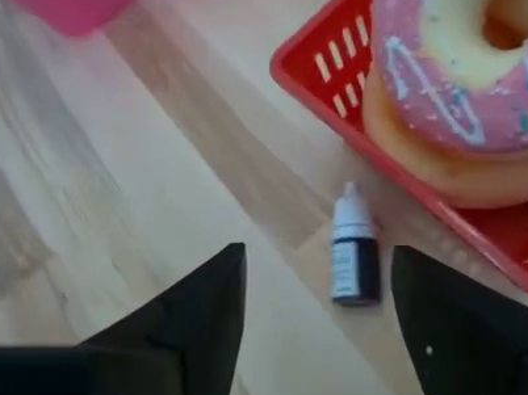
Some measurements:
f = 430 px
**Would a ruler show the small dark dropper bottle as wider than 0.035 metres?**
No

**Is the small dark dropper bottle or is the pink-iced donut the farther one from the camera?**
The small dark dropper bottle

